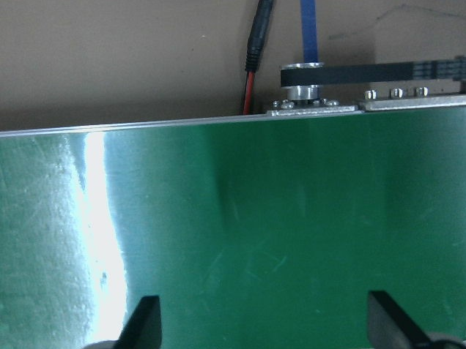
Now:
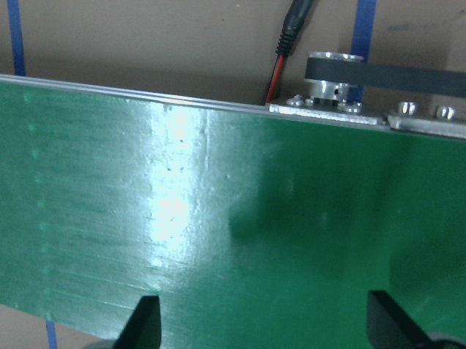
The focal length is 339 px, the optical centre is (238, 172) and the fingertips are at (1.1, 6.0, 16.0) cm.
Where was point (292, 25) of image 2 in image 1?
[255, 46]
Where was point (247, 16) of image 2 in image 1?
[213, 44]
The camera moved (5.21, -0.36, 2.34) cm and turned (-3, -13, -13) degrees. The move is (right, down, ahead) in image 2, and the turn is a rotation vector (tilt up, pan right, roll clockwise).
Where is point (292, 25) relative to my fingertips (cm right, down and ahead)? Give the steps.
Match in image 1: (255, 46)
Lens distortion: small
Corrected for the turn = (255, 46) rotated by (3, 13, 13) degrees = (368, 35)
Disparity in x = 368 - 292 = 76 px
Pixels from centre = 368 - 238 = 130 px
Depth = (focal length * move right - pixels from centre * move ahead) / disparity = (339 * 5.21 - 130 * 2.34) / 76 = (1766.19 - 304.2) / 76 = 1461.99 / 76 = 19.2 cm
Right of the camera = (x - centre x) * depth / focal length = (292 - 238) * 19.2 / 339 = 3.1 cm
Down from the camera = (y - centre y) * depth / focal length = (25 - 172) * 19.2 / 339 = -8.3 cm
From the fingertips = (right, down, depth) - fingertips = (3.1, -8.3, 19.2) - (1.1, 6.0, 16.0) = (2.0, -14.3, 3.2) cm
Between the fingers? no
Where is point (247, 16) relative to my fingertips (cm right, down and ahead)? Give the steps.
Match in image 1: (213, 44)
Lens distortion: small
Corrected for the turn = (213, 44) rotated by (3, 13, 13) degrees = (323, 27)
Disparity in x = 323 - 247 = 76 px
Pixels from centre = 323 - 238 = 85 px
Depth = (focal length * move right - pixels from centre * move ahead) / disparity = (339 * 5.21 - 85 * 2.34) / 76 = (1766.19 - 198.9) / 76 = 1567.29 / 76 = 20.6 cm
Right of the camera = (x - centre x) * depth / focal length = (247 - 238) * 20.6 / 339 = 0.5 cm
Down from the camera = (y - centre y) * depth / focal length = (16 - 172) * 20.6 / 339 = -9.5 cm
From the fingertips = (right, down, depth) - fingertips = (0.5, -9.5, 20.6) - (1.1, 6.0, 16.0) = (-0.6, -15.5, 4.6) cm
Between the fingers? no
